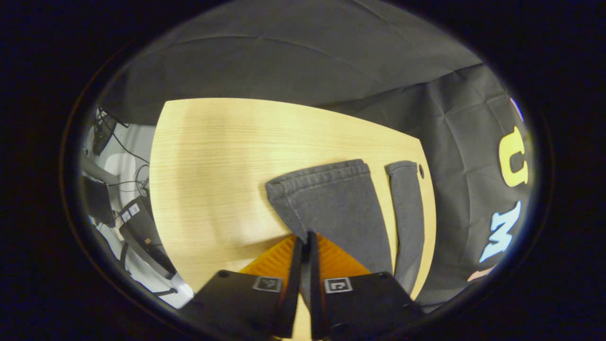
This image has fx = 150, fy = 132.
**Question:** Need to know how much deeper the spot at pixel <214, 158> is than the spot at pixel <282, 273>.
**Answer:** Approx. 63 mm

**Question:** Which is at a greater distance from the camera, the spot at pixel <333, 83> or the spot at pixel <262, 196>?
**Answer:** The spot at pixel <333, 83>

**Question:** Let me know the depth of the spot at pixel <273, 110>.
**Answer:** Approx. 193 mm

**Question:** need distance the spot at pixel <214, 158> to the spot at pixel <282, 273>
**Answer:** Approx. 138 mm

